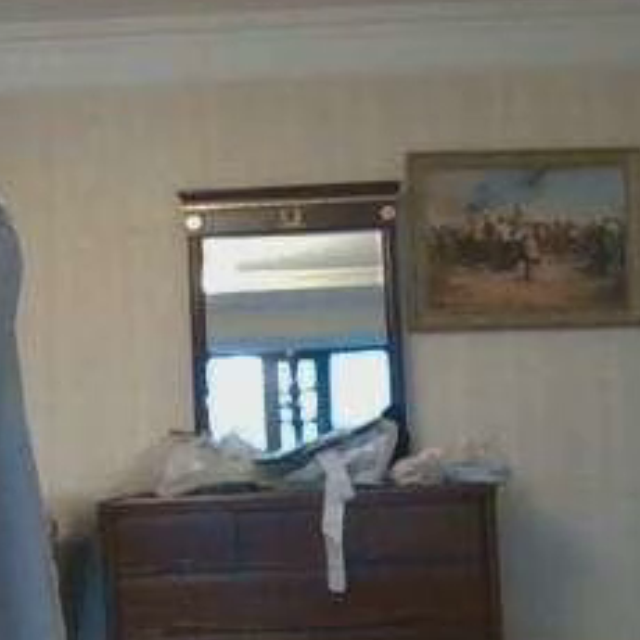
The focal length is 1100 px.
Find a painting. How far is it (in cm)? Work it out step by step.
Location: (527, 237)
Edge pixels: (524, 150), (529, 325)
Apparent size = √((529 − 524)² + (325 − 150)²) = 175 px
True size ≈ 60.6 cm
Distance from the camera = focal length × true size / apparent size = 1100 × 60.6 / 175 = 380.9 cm
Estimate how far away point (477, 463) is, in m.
3.28
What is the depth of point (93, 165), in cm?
377.4
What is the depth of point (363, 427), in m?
3.36
